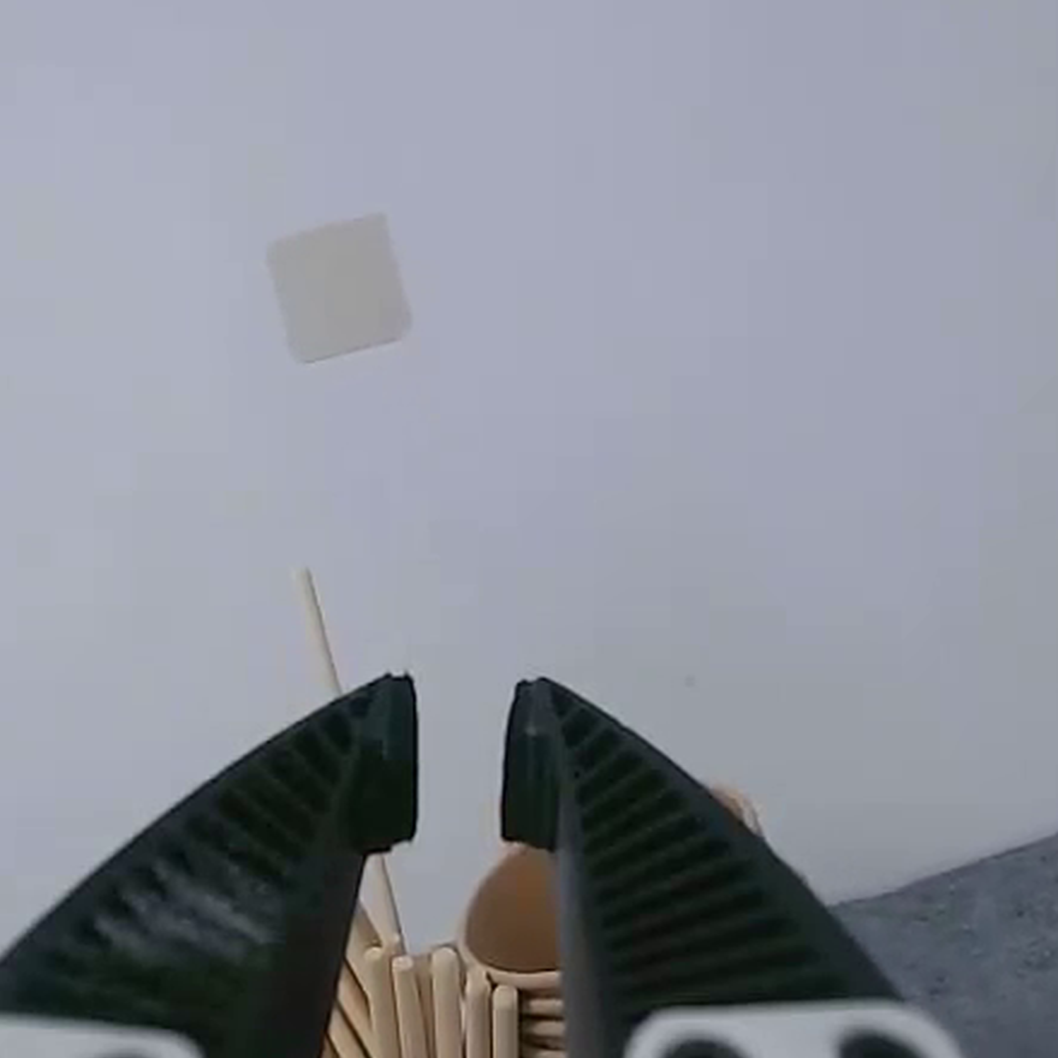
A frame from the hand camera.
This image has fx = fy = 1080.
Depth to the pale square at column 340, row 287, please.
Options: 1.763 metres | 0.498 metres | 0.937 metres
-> 0.498 metres
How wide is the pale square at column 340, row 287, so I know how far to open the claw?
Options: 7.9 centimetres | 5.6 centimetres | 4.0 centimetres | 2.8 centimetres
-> 5.6 centimetres
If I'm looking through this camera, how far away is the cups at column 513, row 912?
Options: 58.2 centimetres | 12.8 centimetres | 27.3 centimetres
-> 27.3 centimetres
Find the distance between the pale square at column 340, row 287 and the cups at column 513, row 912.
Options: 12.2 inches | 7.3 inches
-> 12.2 inches
